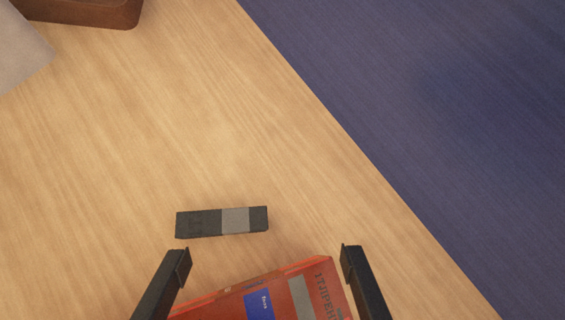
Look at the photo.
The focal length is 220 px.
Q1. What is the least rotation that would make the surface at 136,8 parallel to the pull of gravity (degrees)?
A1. 0

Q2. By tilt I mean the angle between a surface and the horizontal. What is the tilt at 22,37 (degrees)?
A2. 90

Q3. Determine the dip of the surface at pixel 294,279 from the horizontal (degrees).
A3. 0

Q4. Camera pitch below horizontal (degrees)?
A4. 66

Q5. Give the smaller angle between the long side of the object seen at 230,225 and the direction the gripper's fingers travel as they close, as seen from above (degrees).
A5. 5

